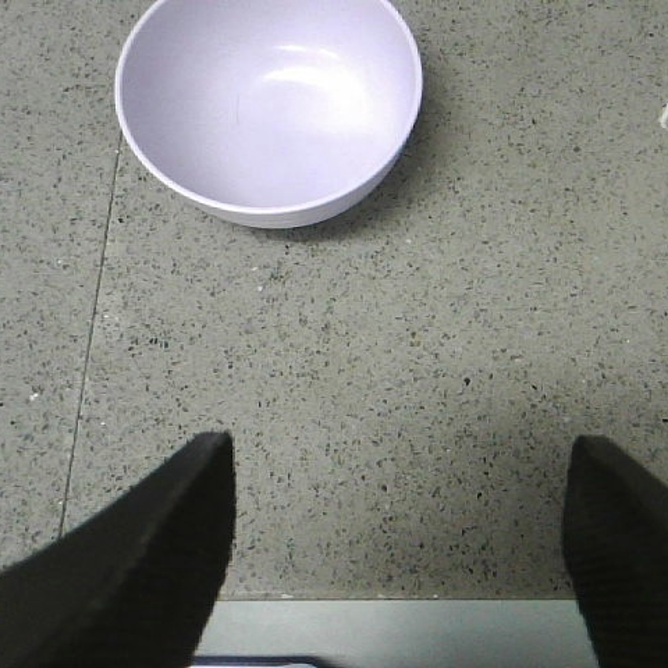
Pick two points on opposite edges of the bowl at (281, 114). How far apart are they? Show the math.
Physical size ≈ 12.7 cm
Edge pixels: (117, 114), (418, 114)
Size in pixels = 418 - 117 = 301 px
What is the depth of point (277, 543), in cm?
29.3
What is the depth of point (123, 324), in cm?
32.3
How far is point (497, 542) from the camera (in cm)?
29.5
